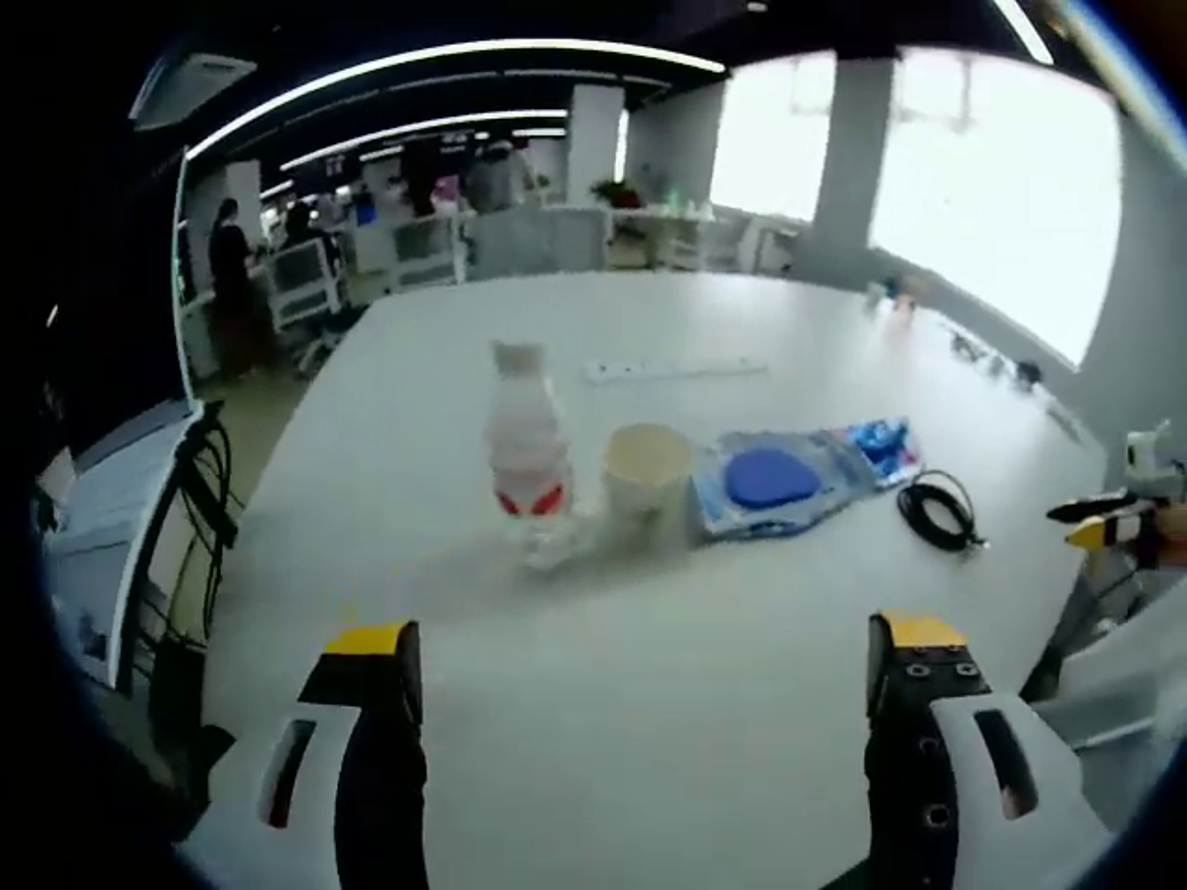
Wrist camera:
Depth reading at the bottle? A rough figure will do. Looks like 22 cm.
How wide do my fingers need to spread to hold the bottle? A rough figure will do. About 5 cm across.
